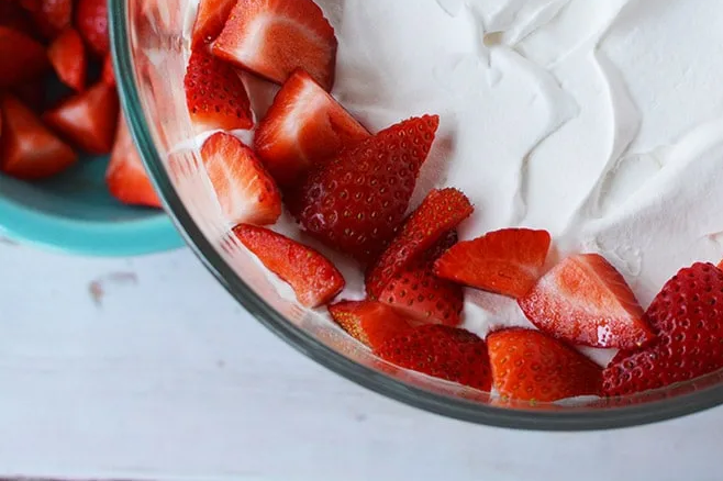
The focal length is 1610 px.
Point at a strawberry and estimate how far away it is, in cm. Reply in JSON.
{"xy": [691, 333], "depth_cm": 36.6}
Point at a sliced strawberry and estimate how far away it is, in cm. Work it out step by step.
Location: (367, 189)
Endpoints: (321, 241), (432, 115)
Apparent size = sqrt((432 - 321)**2 + (241 - 115)**2) = 168 px
Real size ~ 3.9 cm
Distance = focal length * real size / apparent size = 1610 * 3.9 / 168 = 37.4 cm
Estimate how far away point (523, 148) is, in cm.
38.2
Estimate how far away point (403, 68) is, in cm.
38.7
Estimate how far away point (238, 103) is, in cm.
38.0
